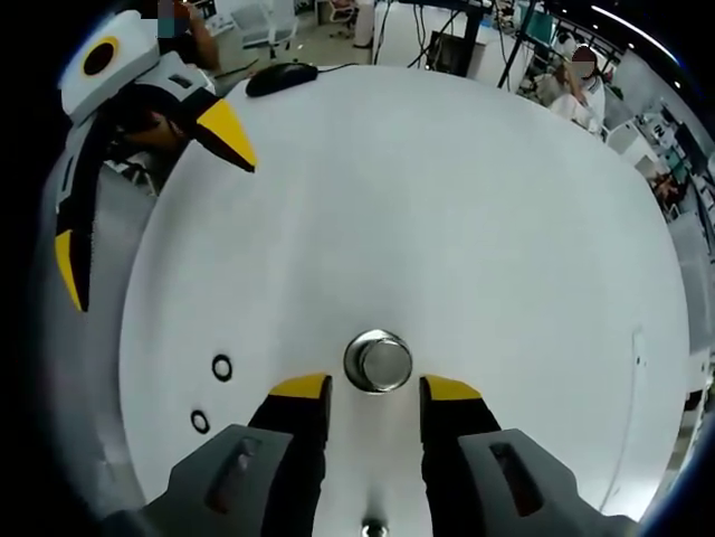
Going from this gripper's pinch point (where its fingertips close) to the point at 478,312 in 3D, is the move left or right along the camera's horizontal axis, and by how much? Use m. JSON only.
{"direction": "right", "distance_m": 0.073}

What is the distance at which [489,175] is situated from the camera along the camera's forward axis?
0.636ft

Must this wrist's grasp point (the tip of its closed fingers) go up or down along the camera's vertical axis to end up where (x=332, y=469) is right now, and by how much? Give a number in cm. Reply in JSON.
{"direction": "down", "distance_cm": 6.2}

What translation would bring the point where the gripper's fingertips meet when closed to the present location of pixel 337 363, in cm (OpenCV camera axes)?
(-2.1, -0.8, 1.1)

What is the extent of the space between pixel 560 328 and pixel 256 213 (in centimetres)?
26.8

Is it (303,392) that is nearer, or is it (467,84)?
(303,392)

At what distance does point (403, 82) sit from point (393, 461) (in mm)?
425

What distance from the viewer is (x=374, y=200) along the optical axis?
177 mm

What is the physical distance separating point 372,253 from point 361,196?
0.050 meters

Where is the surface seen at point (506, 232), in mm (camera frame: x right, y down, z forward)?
(118, -35, 171)

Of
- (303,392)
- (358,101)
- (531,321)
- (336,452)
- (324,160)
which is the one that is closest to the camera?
(303,392)

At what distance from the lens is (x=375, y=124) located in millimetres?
214

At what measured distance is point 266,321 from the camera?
0.472ft

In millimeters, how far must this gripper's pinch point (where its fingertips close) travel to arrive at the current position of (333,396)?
27

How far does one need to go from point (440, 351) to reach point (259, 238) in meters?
0.150

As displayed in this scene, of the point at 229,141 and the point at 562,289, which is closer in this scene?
the point at 229,141

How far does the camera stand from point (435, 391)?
0.276ft

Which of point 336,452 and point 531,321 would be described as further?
point 531,321

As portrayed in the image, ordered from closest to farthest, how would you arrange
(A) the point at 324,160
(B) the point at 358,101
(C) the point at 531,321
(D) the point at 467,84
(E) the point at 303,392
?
(E) the point at 303,392
(C) the point at 531,321
(A) the point at 324,160
(B) the point at 358,101
(D) the point at 467,84

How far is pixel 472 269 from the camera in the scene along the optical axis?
0.523ft

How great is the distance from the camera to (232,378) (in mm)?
129

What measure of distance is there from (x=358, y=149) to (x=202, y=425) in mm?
265

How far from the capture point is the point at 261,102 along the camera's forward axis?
0.240 metres

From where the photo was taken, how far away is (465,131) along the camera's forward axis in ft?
0.715

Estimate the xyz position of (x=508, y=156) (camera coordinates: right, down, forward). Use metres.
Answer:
(0.161, -0.133, 0.208)

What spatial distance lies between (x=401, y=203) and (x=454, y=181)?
57mm

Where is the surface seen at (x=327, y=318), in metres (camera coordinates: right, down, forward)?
(-0.024, 0.028, 0.146)
